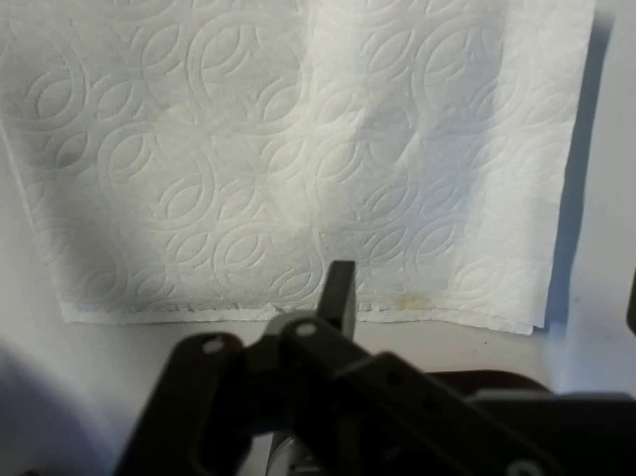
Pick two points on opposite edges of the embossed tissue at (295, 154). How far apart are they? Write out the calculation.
Actual span ~ 28.3 cm
Endpoints: (8, 147), (565, 162)
Span in the image = sqrt((565 - 8)**2 + (162 - 147)**2) = 557 px
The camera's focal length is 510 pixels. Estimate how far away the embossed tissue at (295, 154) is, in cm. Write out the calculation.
Depth = focal length * actual span / span in the image = 510 * 28.3 / 557 = 25.9 cm
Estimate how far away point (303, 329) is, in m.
0.111
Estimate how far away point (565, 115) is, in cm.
25.8
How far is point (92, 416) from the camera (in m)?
0.344
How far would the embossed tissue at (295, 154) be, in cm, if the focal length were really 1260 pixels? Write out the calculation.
Depth = focal length * actual span / span in the image = 1260 * 28.3 / 557 = 64.0 cm
